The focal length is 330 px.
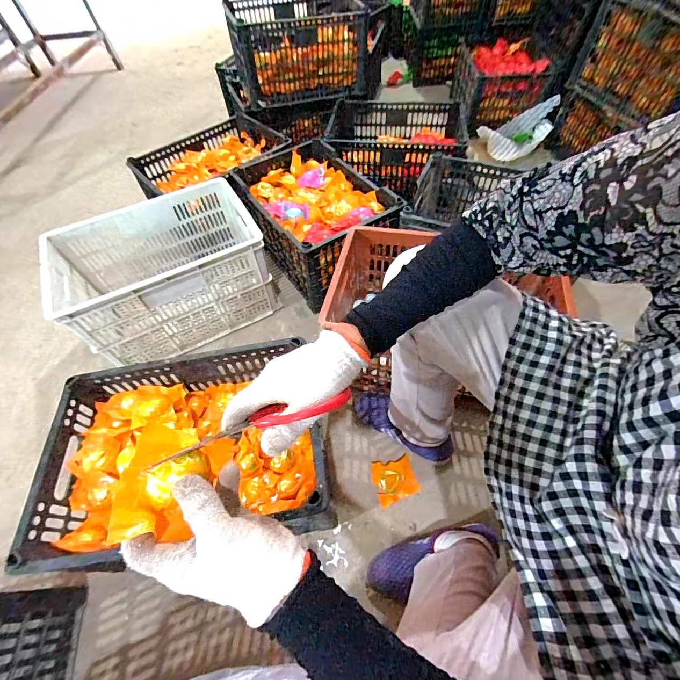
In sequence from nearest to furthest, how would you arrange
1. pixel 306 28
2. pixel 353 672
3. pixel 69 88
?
1. pixel 353 672
2. pixel 306 28
3. pixel 69 88

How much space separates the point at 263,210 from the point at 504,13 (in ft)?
5.34

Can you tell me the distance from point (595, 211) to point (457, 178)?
2.973ft

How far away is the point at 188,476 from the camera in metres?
0.27

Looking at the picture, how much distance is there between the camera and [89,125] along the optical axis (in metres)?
1.67

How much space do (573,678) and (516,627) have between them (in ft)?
0.17

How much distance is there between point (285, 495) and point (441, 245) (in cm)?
52.3

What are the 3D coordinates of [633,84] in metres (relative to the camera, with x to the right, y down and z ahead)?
(0.853, -0.745, 0.974)

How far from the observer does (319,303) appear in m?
0.95

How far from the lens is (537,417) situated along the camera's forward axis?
39.1 cm

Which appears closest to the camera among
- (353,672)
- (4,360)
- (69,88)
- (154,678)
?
(353,672)

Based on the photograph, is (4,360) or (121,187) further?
(121,187)

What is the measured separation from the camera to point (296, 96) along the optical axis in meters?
1.25

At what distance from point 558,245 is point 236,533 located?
0.35 metres

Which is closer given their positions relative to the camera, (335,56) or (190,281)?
(190,281)

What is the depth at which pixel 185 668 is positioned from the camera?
53.4 centimetres

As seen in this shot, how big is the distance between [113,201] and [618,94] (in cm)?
180.5

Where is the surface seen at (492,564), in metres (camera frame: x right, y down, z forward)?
(0.235, 0.346, 0.516)

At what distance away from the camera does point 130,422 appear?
60.6 centimetres

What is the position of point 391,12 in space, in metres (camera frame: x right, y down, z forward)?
(0.270, -1.726, 1.761)

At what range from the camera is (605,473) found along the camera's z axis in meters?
0.32

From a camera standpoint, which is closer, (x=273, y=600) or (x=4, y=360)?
(x=273, y=600)

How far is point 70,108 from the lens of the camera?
1.67m
